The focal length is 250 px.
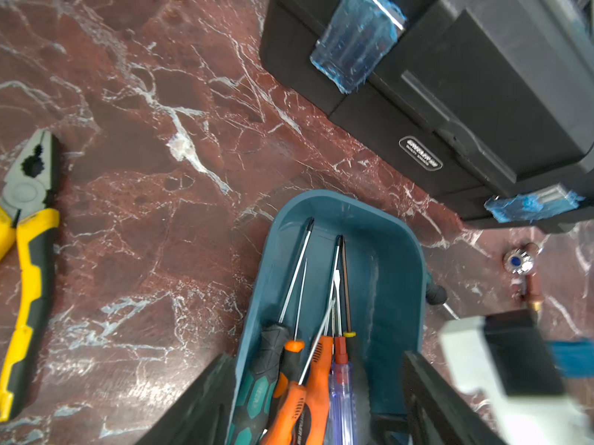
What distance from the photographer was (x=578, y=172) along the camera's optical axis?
20.3 cm

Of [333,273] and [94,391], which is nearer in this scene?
[94,391]

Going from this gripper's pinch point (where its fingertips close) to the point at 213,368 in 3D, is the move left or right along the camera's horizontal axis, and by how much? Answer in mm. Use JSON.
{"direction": "left", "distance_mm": 35}

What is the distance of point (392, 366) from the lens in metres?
0.239

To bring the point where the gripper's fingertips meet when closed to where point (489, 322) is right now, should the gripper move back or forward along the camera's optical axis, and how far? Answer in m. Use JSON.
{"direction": "forward", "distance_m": 0.023}

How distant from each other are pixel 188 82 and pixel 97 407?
0.853 ft

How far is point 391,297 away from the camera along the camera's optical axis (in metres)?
0.265

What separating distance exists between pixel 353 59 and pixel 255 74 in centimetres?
12.0

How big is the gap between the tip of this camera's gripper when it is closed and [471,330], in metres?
0.084

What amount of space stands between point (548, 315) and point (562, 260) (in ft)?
0.419

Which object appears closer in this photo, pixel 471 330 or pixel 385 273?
pixel 471 330

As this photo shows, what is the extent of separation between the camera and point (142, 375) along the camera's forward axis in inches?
8.04

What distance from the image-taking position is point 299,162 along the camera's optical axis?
0.279 metres

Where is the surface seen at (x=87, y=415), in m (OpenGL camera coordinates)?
(-0.148, -0.128, -0.190)

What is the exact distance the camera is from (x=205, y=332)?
0.224 meters

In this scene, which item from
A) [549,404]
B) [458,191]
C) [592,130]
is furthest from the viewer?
[458,191]

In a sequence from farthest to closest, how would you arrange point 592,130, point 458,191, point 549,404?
point 458,191 > point 592,130 > point 549,404

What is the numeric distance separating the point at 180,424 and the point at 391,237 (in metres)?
0.231

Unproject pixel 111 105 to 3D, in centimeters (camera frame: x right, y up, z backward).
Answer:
(-15.4, 9.2, -22.3)

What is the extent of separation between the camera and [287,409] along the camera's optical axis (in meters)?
0.200

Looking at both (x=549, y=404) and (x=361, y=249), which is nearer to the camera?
(x=549, y=404)

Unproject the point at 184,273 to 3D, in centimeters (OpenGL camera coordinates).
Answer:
(-9.6, -4.2, -22.4)

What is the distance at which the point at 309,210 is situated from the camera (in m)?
0.250

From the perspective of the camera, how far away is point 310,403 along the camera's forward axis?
222mm

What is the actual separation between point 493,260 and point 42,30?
1.923 ft

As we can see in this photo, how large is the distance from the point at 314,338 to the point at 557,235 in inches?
22.70

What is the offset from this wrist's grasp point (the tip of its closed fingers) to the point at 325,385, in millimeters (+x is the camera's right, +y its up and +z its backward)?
(19, -91, -135)
